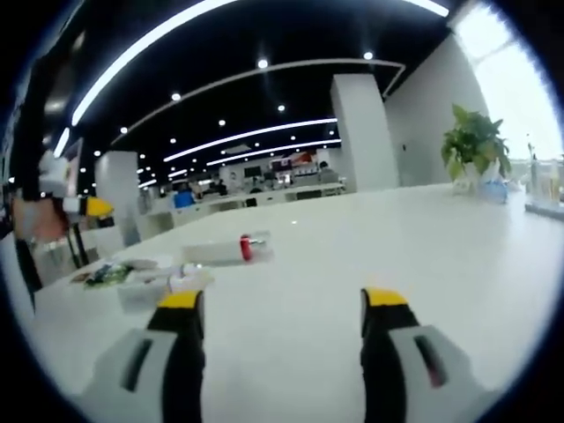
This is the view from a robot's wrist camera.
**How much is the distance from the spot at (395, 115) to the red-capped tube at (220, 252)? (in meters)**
Roughly 3.898 m.

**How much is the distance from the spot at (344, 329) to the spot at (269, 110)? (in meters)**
Roughly 4.420 m.

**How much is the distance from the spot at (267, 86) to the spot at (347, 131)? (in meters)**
Roughly 1.766 m.

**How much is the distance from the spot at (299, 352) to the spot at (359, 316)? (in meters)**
Roughly 0.059 m.

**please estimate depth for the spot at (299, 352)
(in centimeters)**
Roughly 10.3 cm.

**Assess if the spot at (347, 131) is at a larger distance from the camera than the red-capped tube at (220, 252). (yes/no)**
Yes.

